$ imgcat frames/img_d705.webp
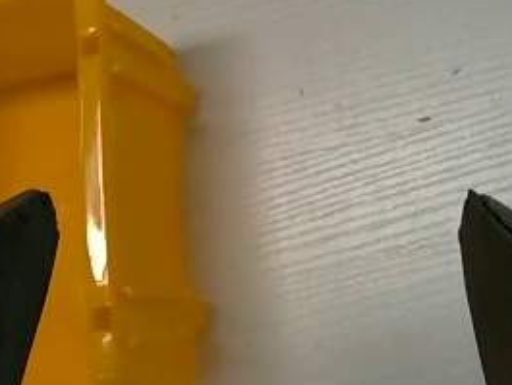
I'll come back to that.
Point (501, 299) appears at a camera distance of 12.1 centimeters.
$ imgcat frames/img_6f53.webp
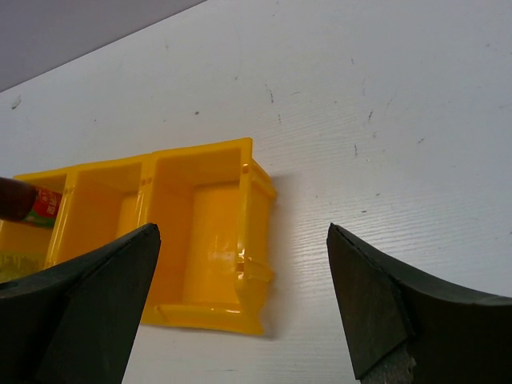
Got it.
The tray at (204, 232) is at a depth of 37.5 centimeters.
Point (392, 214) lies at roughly 30.3 centimeters from the camera.
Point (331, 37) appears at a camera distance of 39.8 centimeters.
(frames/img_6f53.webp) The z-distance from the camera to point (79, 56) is 61.4 centimeters.
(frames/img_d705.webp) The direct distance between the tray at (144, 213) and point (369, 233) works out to 8.5 centimeters.
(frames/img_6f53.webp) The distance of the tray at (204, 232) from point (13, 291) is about 30.7 centimeters.
